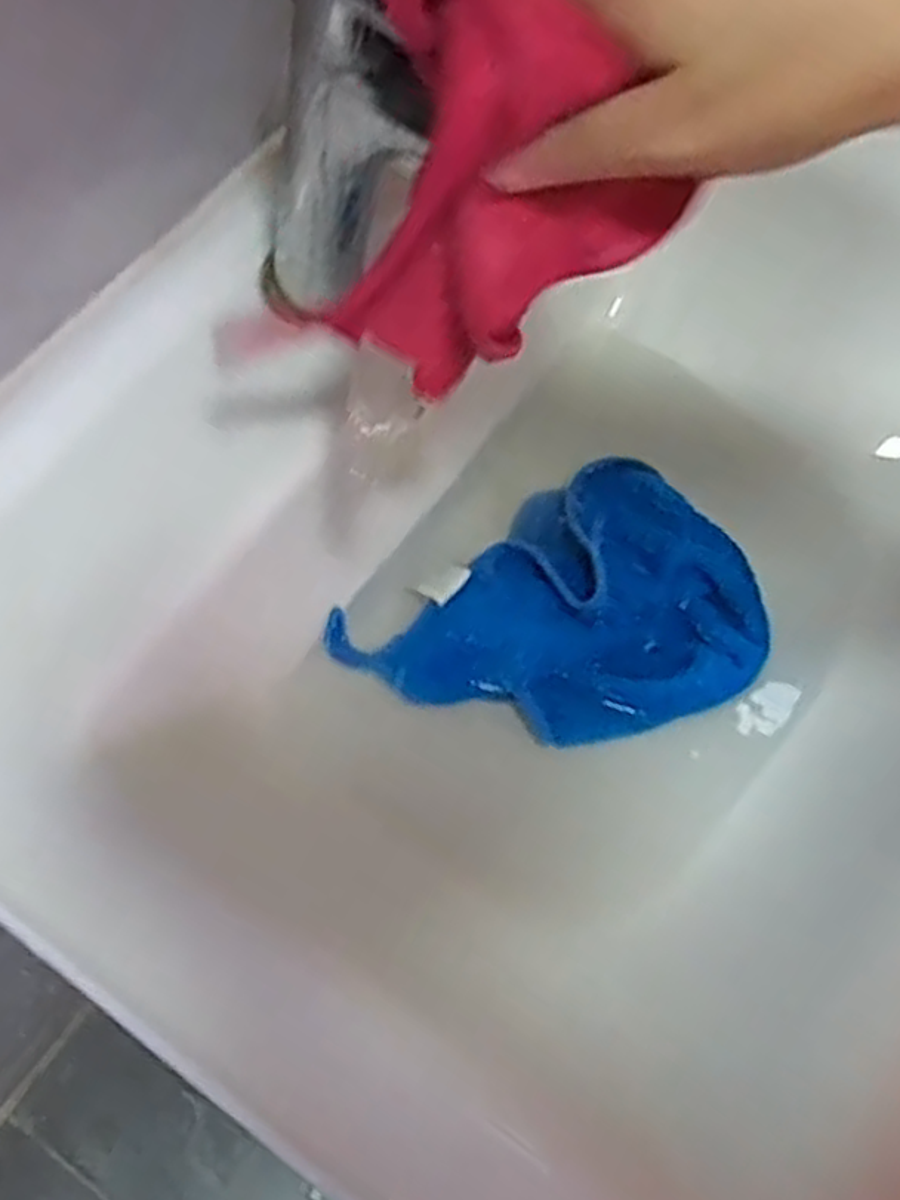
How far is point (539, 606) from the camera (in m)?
0.50
